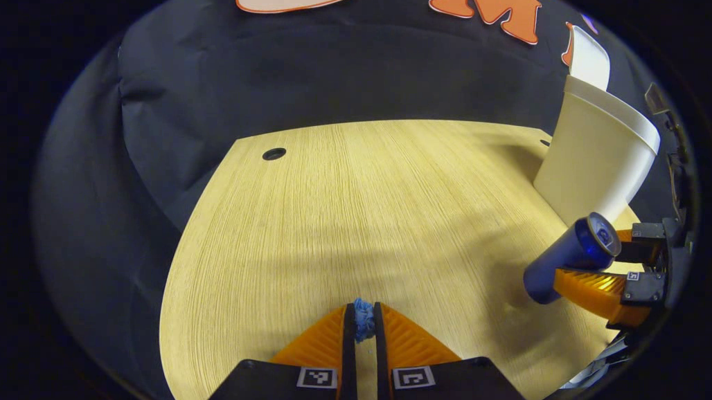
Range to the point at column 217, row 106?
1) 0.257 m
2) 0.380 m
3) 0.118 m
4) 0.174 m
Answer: 2
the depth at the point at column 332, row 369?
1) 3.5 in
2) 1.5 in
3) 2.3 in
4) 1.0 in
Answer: 3
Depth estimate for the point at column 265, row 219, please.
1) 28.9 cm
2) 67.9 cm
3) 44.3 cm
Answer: 1
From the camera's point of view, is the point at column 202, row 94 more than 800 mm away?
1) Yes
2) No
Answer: 2
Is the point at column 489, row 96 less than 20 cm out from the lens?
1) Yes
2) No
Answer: 2
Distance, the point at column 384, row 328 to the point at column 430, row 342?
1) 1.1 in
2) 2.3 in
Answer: 1
